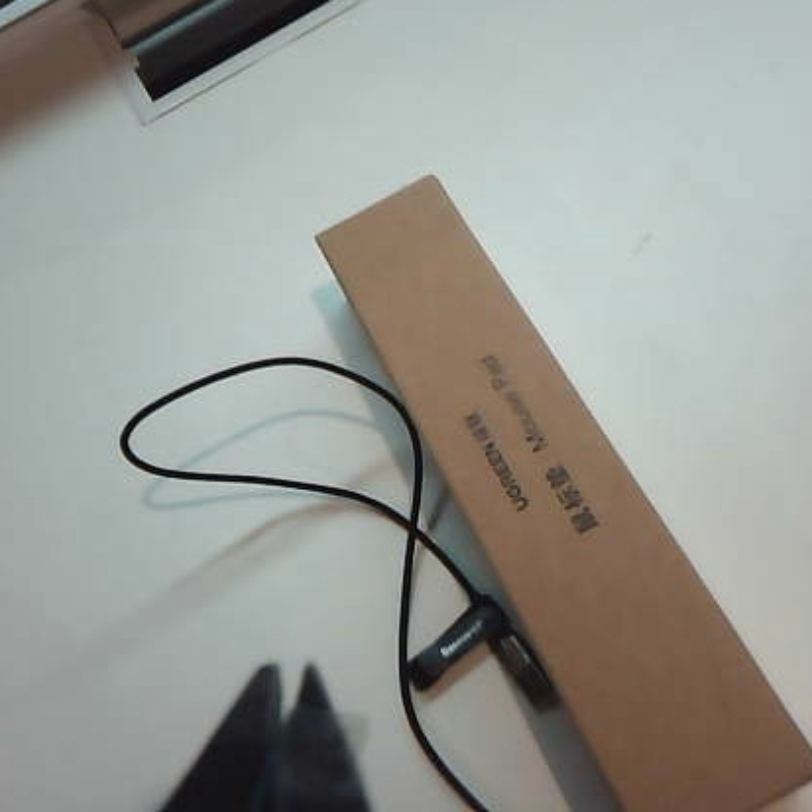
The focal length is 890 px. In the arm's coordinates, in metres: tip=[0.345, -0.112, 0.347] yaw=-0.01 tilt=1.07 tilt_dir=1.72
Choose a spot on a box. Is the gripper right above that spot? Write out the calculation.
Box: at (681, 718)
Going straight down, the gripper lands: below the image
Error right in the image ≈ 0.052 m
Error up in the image ≈ 0.034 m
Image right, in the arm's axes = (cos(yaw), sin(yaw)) = (cos(-0.01), sin(-0.01)) = (1.000, -0.010)
Image up, in the arm's axes = (-sin(yaw), cos(yaw)) = (0.010, 1.000)
Move = error right · image right + error up · image up = 0.052 · (1.000, -0.010) + 0.034 · (0.010, 1.000) = (0.052, 0.033) m
New position = tip + move = (0.345, -0.112) + (0.052, 0.033) = (0.397, -0.079) m
Length of the move = √(0.052² + 0.033²) = 0.062 m
Lined up (within 0.02 m)? 0.062 ≥ 0.02, so no
